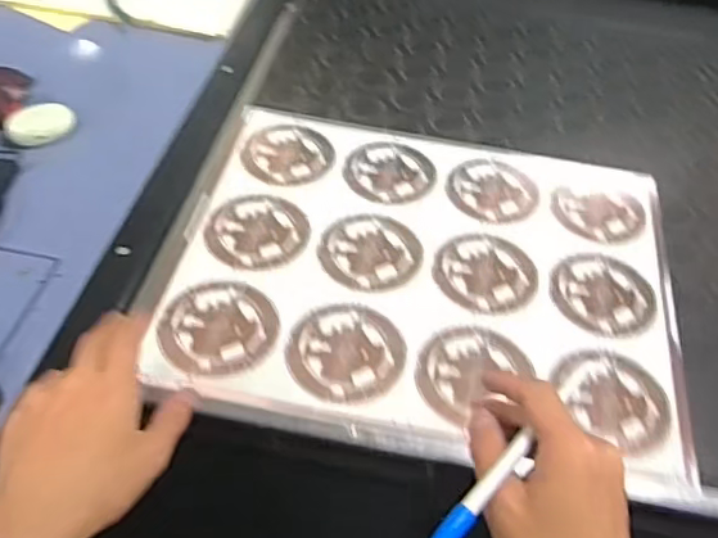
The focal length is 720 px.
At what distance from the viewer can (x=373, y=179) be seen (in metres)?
0.677

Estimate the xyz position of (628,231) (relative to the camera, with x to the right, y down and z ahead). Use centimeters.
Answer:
(24.5, -3.4, 65.0)

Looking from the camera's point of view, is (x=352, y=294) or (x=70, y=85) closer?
(x=352, y=294)

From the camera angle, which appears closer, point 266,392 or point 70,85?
point 266,392

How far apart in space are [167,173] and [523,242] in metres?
0.330

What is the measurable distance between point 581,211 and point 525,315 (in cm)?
14.3

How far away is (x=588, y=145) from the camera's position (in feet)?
2.406

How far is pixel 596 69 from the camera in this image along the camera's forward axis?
82.3cm

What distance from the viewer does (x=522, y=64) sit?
82.0cm

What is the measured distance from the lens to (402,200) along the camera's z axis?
665 mm

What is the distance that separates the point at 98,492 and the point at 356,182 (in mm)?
367

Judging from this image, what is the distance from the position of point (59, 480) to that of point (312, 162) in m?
0.382

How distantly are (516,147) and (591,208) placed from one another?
107mm

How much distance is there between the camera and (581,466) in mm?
377

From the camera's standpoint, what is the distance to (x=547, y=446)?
0.391 m

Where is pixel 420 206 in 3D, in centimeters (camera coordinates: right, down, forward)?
(5.7, -5.8, 66.0)

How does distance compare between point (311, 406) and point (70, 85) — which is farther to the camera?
point (70, 85)

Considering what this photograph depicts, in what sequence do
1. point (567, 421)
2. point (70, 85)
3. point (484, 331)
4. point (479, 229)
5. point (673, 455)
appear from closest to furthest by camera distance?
point (567, 421) < point (673, 455) < point (484, 331) < point (479, 229) < point (70, 85)

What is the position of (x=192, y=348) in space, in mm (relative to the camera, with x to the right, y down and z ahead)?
(-124, 59, 541)

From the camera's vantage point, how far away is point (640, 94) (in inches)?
31.46

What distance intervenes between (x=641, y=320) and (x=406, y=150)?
26.9 centimetres

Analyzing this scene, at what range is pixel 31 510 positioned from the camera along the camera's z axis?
0.380m

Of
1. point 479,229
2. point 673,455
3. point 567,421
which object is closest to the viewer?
point 567,421
